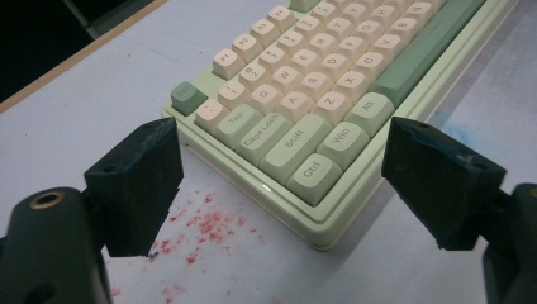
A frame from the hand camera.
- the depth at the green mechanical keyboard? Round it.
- 15 centimeters
